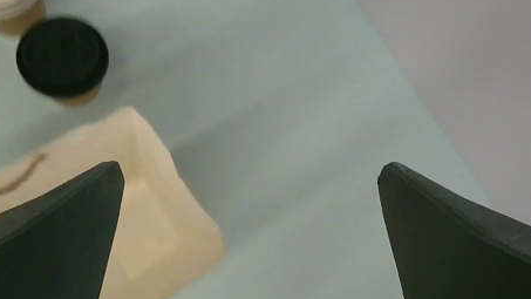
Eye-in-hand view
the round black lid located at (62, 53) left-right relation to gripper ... left
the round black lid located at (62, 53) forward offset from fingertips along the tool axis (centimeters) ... 26.2
